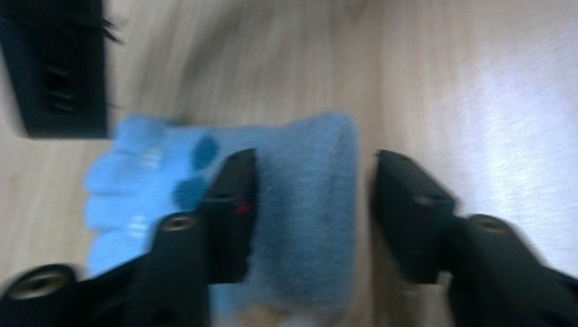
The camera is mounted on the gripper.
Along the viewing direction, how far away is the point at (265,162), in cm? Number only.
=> 10.4
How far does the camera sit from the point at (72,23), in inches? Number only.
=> 2.7
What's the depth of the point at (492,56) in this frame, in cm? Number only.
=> 11.1
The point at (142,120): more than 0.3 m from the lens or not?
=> no
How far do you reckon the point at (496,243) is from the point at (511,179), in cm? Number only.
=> 4.8
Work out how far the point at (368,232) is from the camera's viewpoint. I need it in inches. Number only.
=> 3.6
